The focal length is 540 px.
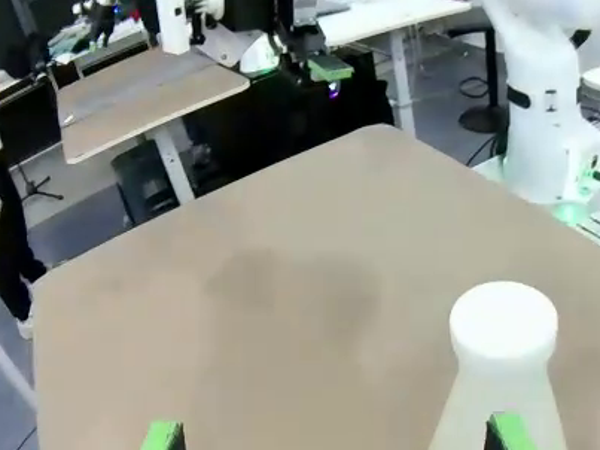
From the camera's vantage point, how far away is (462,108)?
2.93 m

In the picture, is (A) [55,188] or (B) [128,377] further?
(A) [55,188]

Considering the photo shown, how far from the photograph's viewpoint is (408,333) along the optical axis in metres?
0.47

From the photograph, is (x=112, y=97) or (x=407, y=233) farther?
(x=112, y=97)

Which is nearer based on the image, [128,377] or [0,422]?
[128,377]

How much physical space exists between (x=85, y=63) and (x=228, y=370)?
3.32 meters

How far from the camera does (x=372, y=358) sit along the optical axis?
45.9cm

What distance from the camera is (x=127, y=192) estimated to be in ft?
7.80

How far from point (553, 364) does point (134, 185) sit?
2.19 meters

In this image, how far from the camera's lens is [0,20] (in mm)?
3424

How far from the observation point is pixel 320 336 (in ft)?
1.64

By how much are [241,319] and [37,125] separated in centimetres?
402.7

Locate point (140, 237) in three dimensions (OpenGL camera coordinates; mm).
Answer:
(-228, -15, -748)

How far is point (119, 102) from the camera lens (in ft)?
6.04

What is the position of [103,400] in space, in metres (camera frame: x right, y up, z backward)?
(-0.199, -0.170, -0.494)

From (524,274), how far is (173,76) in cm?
167.9

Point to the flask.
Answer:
(500, 407)

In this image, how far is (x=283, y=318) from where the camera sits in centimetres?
53.3
